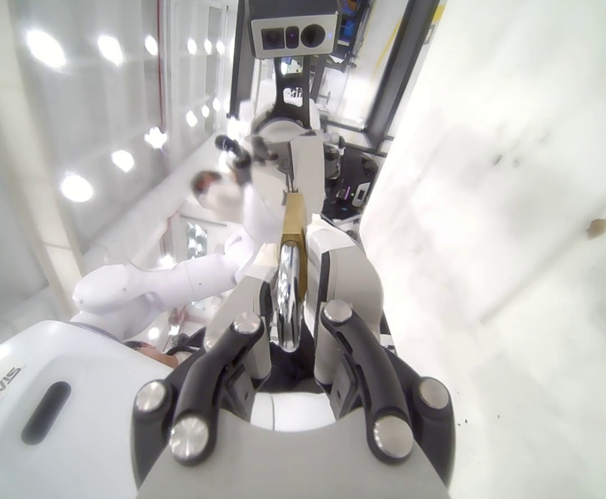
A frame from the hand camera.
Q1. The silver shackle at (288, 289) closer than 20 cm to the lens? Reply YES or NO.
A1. YES

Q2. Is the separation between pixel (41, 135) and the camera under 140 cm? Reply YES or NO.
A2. NO

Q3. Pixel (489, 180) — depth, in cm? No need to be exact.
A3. 25 cm

